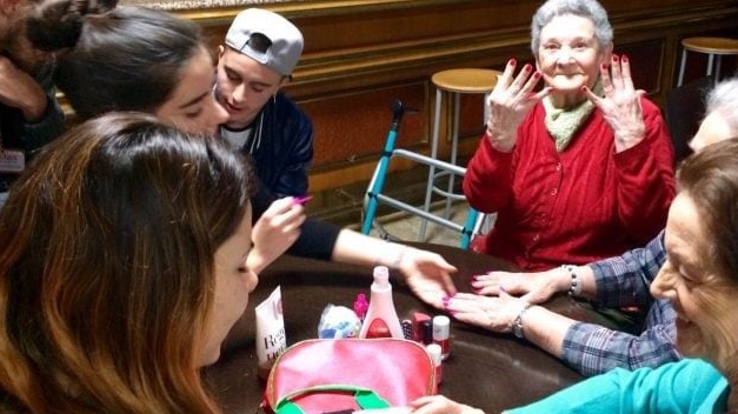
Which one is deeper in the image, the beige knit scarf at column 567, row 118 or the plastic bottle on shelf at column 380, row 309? the beige knit scarf
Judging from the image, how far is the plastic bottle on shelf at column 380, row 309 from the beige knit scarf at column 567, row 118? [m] roughly 0.868 m
